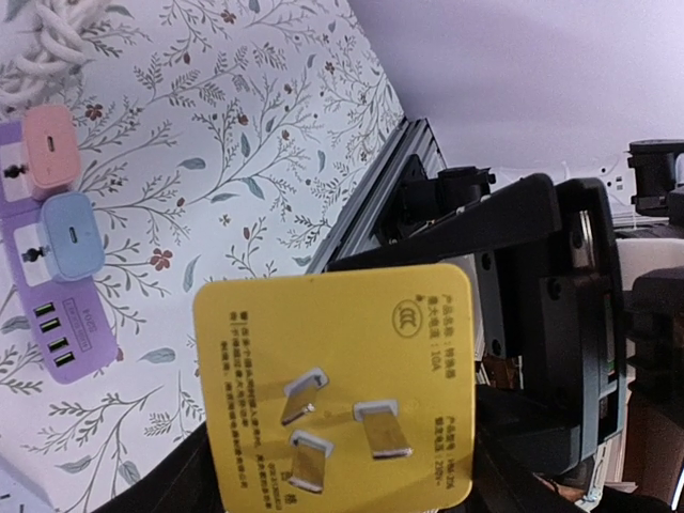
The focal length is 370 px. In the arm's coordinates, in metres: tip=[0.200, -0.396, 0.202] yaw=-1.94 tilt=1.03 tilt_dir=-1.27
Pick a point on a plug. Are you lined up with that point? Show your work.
Plug: at (50, 143)
Where the gripper would land if lowered vertically: (339, 439)
Offset right in the image: about -0.065 m
Offset up in the image: about 0.109 m
Image right, in the arm's axes = (cos(yaw), sin(yaw)) = (cos(-1.94), sin(-1.94)) = (-0.361, -0.933)
Image up, in the arm's axes = (-sin(yaw), cos(yaw)) = (0.933, -0.361)
Move = offset right * image right + offset up * image up = -0.065 * (-0.361, -0.933) + 0.109 * (0.933, -0.361) = (0.125, 0.021) m
Target = tip + move = (0.200, -0.396) + (0.125, 0.021) = (0.325, -0.375) m
Distance to move = sqrt(0.125^2 + 0.021^2) = 0.127 m
Lined up (within 0.02 m)? 0.127 >= 0.02, so no
